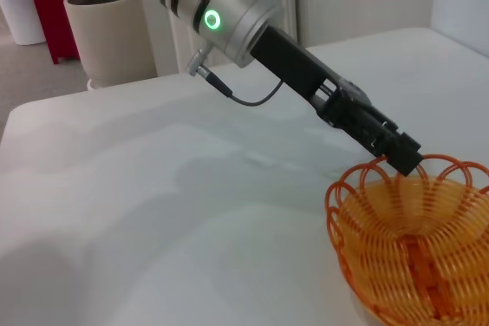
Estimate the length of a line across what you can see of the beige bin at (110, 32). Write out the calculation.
Real span: about 23.3 cm
Edge pixels: (77, 45), (146, 30)
Span in the image = sqrt((146 - 77)^2 + (45 - 30)^2) = 71 px
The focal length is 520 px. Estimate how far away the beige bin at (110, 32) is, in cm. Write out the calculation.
Distance from the camera = focal length * real span / span in the image = 520 * 23.3 / 71 = 170.6 cm
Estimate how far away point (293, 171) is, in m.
0.492
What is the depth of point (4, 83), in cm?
275.7
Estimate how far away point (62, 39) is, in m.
2.849
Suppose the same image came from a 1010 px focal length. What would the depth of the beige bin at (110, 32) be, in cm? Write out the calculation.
Distance from the camera = focal length * real span / span in the image = 1010 * 23.3 / 71 = 331.5 cm
